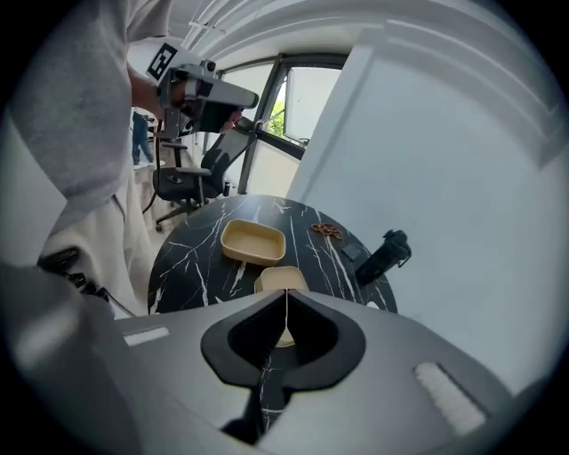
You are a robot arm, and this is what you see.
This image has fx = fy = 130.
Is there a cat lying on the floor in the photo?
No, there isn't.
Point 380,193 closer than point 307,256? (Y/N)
N
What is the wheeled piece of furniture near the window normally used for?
Sitting on
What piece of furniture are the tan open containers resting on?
A dark marble-patterned table
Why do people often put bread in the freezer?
Freezing bread slows mould and staling, so it keeps for longer.
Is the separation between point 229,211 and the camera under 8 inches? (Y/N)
N
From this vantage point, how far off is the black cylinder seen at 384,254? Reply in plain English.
It's roughly 14.0 inches from the lens.
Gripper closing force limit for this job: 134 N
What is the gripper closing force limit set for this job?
134 N
